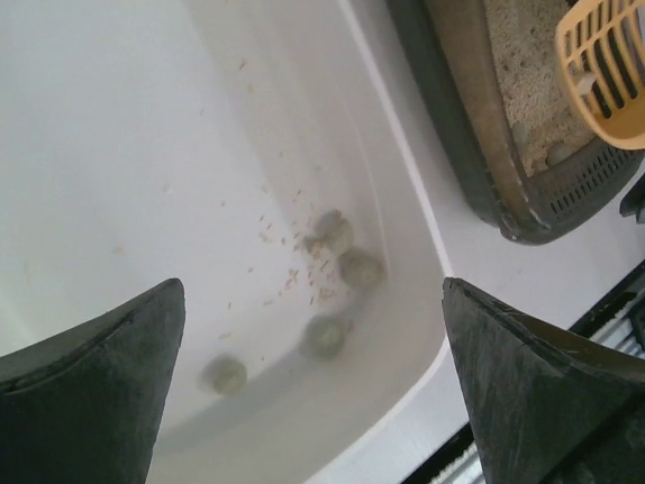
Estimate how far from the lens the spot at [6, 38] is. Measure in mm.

303 millimeters

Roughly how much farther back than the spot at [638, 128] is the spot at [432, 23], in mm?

87 millimeters

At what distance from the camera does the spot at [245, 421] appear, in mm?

384 millimeters

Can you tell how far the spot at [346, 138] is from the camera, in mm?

385 millimeters

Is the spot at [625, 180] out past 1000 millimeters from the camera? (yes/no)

no

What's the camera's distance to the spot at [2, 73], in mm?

303 millimeters

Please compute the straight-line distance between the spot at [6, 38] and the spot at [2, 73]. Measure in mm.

25 millimeters

